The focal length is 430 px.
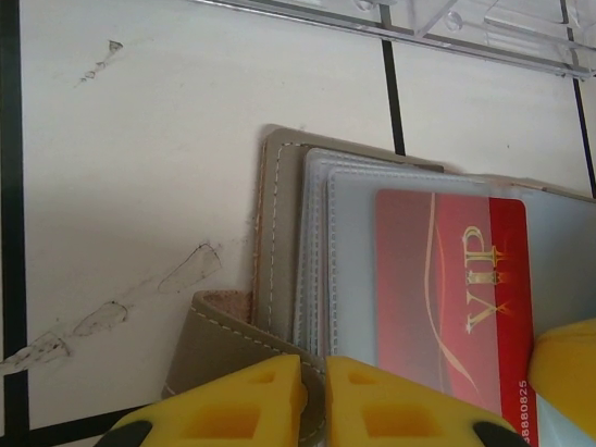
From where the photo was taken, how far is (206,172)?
10.3 centimetres

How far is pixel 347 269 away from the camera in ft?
0.342

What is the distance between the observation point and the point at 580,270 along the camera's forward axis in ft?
0.468

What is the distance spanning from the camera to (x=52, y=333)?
8.6 centimetres

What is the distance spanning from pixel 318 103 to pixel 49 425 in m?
0.097

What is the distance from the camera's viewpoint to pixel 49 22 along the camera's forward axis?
0.304 ft

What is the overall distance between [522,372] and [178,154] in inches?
4.42

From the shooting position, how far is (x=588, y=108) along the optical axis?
0.586ft

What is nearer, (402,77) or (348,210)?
(348,210)

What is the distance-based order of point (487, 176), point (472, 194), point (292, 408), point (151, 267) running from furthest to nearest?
point (487, 176) → point (472, 194) → point (151, 267) → point (292, 408)

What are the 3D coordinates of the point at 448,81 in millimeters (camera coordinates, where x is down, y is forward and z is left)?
(-48, 144, -51)

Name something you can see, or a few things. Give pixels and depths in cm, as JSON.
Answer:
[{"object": "red VIP card", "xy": [450, 294], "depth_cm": 11.4}]

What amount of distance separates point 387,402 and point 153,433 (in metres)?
0.036

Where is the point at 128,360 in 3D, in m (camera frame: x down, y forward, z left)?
(0.029, 0.091, 0.036)

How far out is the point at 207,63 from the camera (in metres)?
0.107

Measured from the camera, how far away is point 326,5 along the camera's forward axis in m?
0.125

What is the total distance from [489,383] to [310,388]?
0.058 meters

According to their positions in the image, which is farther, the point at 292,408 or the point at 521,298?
the point at 521,298
